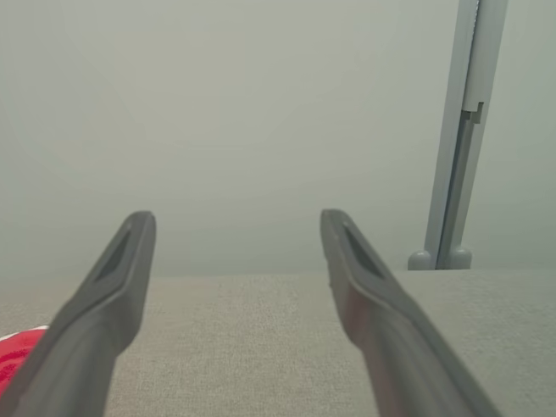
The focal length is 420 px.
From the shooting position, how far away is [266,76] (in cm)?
62.6

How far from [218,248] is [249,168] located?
156mm

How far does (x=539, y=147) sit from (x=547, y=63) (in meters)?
0.140

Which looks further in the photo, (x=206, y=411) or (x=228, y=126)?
(x=228, y=126)

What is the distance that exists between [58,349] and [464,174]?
0.760 m

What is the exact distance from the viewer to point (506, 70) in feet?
2.173

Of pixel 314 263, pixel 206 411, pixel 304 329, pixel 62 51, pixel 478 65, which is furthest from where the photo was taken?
pixel 314 263

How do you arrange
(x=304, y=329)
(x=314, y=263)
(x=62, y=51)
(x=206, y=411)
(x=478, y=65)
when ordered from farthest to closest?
(x=314, y=263) > (x=478, y=65) > (x=62, y=51) > (x=304, y=329) > (x=206, y=411)

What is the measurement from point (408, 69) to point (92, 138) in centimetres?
50.3

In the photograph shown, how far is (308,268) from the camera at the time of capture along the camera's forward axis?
0.765m

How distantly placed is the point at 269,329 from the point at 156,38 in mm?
446

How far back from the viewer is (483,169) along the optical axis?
2.397 feet

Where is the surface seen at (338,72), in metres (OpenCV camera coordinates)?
(0.093, -0.208, 0.635)

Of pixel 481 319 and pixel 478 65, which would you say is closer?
pixel 481 319

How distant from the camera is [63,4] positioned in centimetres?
54.9

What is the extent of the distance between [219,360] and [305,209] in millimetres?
418

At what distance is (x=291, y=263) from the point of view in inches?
29.93

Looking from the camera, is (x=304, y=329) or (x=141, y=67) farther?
(x=141, y=67)

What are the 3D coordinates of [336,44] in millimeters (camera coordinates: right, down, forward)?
(88, -245, 617)

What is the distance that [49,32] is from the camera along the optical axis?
56.2cm

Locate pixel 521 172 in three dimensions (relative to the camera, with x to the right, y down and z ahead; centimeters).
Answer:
(41.1, -6.2, 73.8)

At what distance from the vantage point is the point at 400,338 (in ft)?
0.243

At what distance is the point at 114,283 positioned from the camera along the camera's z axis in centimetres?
7.7
